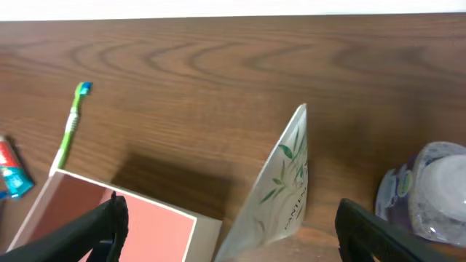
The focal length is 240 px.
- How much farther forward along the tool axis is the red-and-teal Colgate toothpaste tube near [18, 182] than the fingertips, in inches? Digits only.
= 9
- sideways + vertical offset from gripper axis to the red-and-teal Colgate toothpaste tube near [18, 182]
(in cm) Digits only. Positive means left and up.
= (+35, -16)
